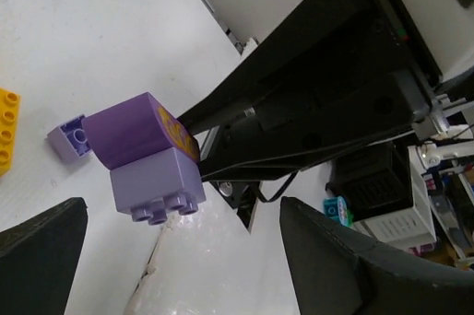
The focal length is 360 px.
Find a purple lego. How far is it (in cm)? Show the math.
Pixel: (143, 160)
Edge pixels: (147, 157), (166, 217)
Apparent span = √((166 - 147)² + (217 - 157)²) = 63 px
True span ≈ 2.7 cm
Depth = focal length × true span / apparent span = 360 × 2.7 / 63 = 15.4 cm
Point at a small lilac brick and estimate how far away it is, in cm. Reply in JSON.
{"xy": [68, 138], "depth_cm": 30.3}
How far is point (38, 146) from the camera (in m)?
0.298
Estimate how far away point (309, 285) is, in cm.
11.2
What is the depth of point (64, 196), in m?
0.301
